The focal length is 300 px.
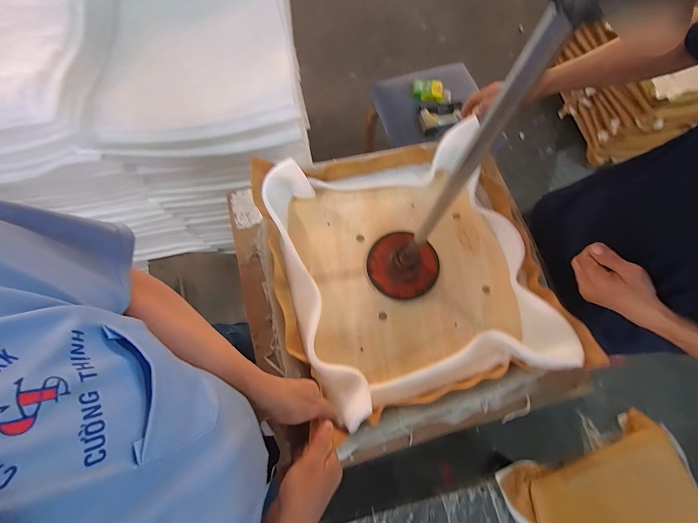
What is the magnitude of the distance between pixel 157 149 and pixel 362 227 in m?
0.640

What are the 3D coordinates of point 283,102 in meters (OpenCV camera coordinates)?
(-0.174, -0.423, 0.793)

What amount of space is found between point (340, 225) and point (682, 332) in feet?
1.893

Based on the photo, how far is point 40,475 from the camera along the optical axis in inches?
5.80

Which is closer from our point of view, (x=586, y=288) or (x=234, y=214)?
(x=586, y=288)

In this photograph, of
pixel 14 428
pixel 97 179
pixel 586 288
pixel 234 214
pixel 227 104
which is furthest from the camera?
pixel 97 179

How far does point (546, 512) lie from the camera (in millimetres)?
968

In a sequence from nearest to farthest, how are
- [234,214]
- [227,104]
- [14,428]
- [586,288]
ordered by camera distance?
1. [14,428]
2. [586,288]
3. [234,214]
4. [227,104]

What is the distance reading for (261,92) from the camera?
30.97 inches

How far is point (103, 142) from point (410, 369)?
93.9 cm

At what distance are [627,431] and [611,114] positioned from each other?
5.802ft

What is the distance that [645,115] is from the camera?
156.5 centimetres

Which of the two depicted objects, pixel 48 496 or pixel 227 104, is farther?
pixel 227 104

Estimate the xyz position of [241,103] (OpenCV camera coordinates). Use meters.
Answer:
(-0.287, -0.421, 0.796)

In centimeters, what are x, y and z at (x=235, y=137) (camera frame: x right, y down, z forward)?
(-31.6, -34.8, 83.4)

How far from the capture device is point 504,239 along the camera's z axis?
0.596 meters

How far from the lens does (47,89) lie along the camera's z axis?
697mm

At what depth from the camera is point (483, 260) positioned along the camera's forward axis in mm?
613

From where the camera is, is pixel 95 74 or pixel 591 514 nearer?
pixel 95 74

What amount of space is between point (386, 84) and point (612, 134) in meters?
1.457

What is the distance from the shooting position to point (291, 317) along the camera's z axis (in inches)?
21.61

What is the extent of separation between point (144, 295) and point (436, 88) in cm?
125.3

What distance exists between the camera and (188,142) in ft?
2.707
